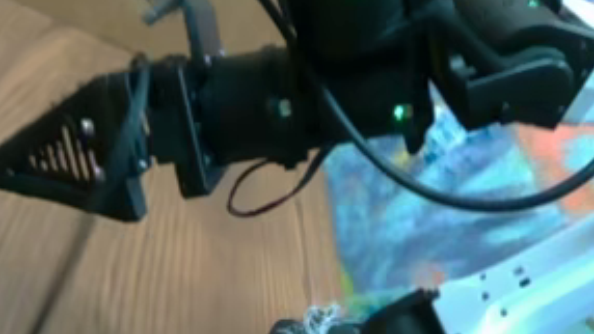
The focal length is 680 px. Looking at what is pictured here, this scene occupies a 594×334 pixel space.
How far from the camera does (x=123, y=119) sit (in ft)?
0.973

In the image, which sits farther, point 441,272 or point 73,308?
point 441,272

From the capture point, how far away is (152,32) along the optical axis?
0.938 m

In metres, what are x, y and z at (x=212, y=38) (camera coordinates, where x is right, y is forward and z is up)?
(-0.044, 0.357, 0.069)

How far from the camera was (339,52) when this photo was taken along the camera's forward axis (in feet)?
1.005

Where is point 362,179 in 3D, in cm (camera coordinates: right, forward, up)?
(10.7, 110.5, -1.9)

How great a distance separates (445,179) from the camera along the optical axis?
112.5 centimetres

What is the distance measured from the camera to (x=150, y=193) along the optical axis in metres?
0.737

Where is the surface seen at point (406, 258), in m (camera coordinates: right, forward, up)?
(0.193, 1.202, -0.159)

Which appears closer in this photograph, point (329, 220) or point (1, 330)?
point (1, 330)

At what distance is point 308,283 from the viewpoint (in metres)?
0.757

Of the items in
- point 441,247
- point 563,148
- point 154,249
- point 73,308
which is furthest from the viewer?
point 441,247

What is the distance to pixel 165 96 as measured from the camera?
0.311 meters

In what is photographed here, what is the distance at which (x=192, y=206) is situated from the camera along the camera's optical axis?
758 millimetres

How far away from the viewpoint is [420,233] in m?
1.174

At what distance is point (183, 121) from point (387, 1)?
0.108 m

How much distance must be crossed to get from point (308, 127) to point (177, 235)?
40.3cm

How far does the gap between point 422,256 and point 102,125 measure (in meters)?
0.968

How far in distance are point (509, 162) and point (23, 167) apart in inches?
37.01

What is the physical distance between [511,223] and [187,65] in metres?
0.958

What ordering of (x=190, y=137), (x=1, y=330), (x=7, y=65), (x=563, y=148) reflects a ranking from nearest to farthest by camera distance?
(x=190, y=137), (x=1, y=330), (x=7, y=65), (x=563, y=148)

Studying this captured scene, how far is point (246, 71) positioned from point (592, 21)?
188mm

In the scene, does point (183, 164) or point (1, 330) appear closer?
point (183, 164)
